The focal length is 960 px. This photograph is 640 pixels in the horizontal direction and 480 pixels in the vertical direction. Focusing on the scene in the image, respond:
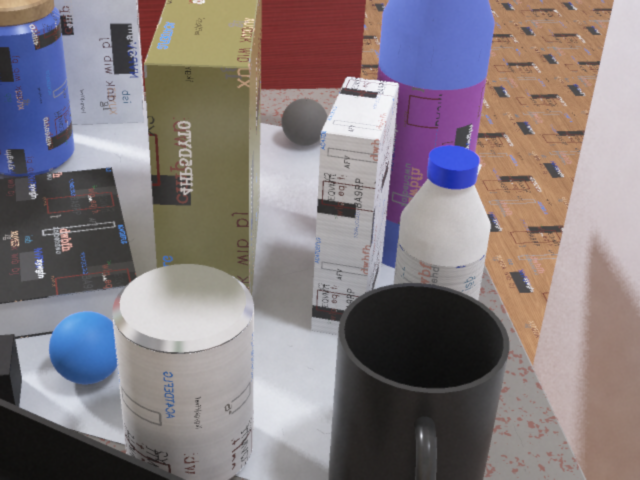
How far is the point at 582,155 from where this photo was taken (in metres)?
1.081

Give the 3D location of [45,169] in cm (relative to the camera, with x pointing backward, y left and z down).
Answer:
(-81.2, 23.3, -6.0)

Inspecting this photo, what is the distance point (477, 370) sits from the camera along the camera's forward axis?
1.744 ft

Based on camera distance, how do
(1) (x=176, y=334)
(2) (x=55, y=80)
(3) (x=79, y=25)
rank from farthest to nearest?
(3) (x=79, y=25) > (2) (x=55, y=80) > (1) (x=176, y=334)

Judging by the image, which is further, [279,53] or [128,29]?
[279,53]

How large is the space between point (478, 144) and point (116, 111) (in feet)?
6.720

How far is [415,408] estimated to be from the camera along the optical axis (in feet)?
1.516

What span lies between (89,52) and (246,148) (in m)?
0.346

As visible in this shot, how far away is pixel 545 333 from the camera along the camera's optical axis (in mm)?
1216

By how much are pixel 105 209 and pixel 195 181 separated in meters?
0.158

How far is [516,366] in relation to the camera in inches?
25.17

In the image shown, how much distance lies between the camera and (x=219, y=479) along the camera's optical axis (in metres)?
0.535

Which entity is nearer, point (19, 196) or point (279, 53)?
point (19, 196)

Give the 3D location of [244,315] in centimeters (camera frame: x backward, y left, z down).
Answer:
(-49.7, 3.9, 3.9)

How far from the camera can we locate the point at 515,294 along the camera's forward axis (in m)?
2.220

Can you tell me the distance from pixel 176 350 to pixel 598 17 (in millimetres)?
3594

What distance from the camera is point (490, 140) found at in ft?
9.351
